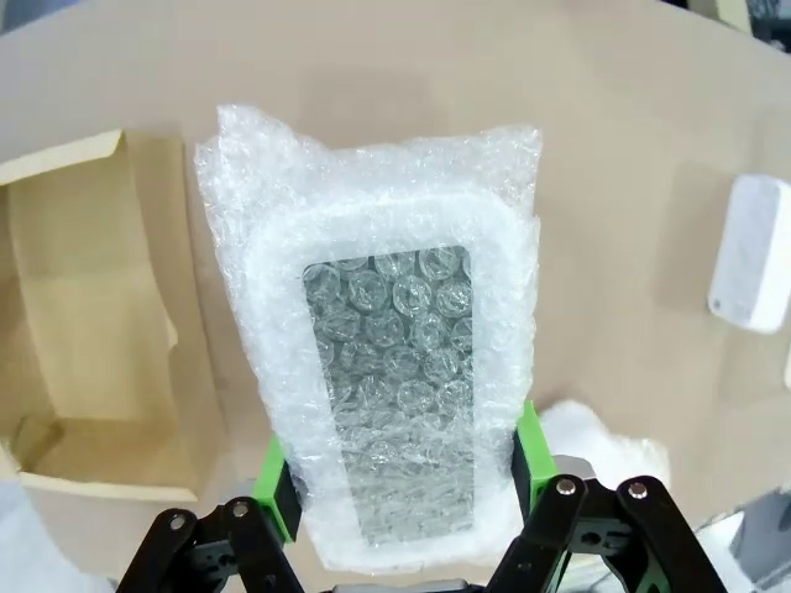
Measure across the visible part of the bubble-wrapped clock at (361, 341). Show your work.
Physical size ≈ 7.5 cm
Endpoints: (243, 336), (531, 350)
Apparent size = √((531 - 243)² + (350 - 336)²) = 288 px
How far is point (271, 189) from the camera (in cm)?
9.6
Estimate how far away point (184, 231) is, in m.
0.291
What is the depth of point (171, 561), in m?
0.079
